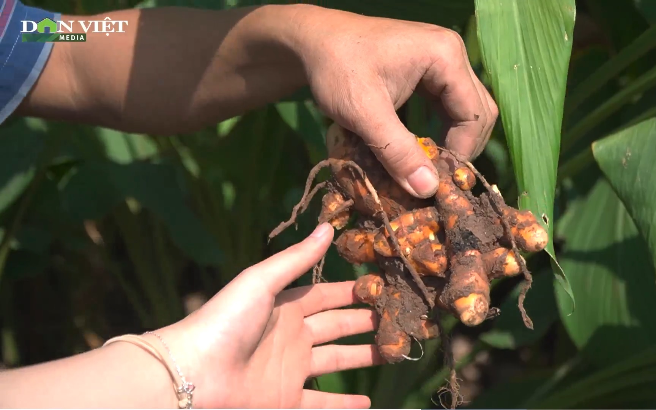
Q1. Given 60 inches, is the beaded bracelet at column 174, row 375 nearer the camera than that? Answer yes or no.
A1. Yes.

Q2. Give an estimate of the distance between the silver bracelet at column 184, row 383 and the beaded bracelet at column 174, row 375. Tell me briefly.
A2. Around 0.4 inches.

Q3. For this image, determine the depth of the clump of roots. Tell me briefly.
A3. I'd say 25.3 inches.

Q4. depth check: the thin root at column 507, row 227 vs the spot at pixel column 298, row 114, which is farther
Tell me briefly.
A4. The spot at pixel column 298, row 114 is the farther one.

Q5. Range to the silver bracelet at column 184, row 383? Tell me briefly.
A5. Close to 23.7 inches.

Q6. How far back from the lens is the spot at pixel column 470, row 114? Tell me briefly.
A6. About 24.8 inches from the camera.

